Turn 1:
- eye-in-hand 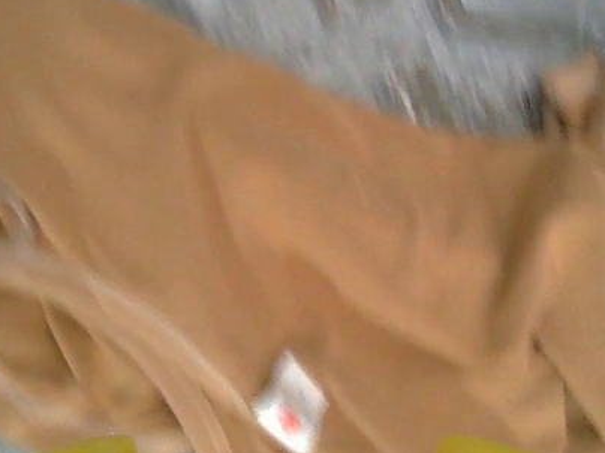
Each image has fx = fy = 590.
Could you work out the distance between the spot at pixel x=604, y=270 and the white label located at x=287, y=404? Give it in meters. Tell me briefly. Roughly 0.15 meters.
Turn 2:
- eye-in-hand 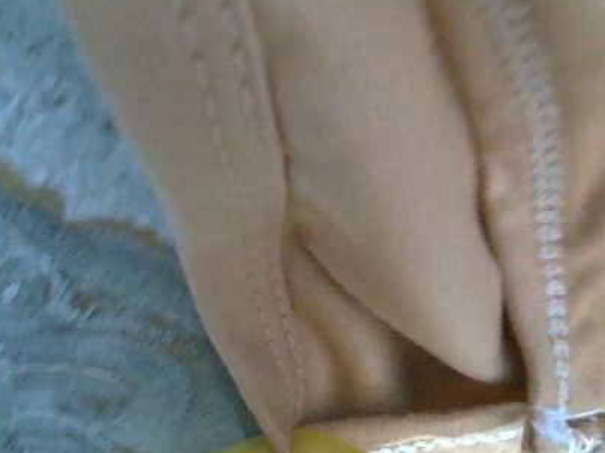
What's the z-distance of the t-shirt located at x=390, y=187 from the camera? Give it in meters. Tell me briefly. Roughly 0.08 meters.
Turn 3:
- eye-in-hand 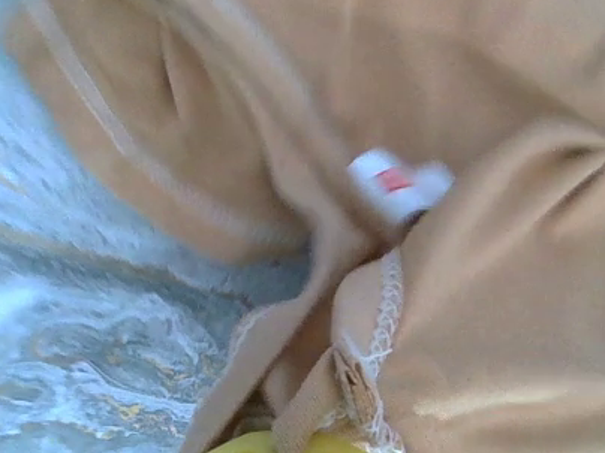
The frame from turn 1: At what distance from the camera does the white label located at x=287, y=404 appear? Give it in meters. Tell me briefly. The white label located at x=287, y=404 sits about 0.22 meters away.
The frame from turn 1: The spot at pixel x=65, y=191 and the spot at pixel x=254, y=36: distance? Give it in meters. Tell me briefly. The distance is about 0.11 meters.
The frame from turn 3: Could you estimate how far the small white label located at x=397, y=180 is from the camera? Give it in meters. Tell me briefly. I'd say 0.20 meters.
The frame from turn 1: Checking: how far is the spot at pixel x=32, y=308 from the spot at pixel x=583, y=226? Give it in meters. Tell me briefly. ~0.22 meters
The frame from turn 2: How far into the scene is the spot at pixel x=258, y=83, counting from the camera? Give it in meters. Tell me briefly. I'd say 0.07 meters.
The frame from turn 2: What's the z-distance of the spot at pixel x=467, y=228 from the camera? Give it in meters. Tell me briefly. The depth is 0.09 meters.
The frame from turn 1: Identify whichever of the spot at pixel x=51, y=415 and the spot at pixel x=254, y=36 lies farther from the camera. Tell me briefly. The spot at pixel x=254, y=36, it's more distant.
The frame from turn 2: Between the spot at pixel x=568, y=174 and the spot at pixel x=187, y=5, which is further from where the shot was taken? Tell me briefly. The spot at pixel x=568, y=174 is farther.
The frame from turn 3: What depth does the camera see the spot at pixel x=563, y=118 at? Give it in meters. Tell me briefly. It's 0.22 meters away.
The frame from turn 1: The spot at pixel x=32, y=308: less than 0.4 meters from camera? Yes.
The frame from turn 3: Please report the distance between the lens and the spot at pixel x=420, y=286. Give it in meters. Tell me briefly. 0.17 meters.
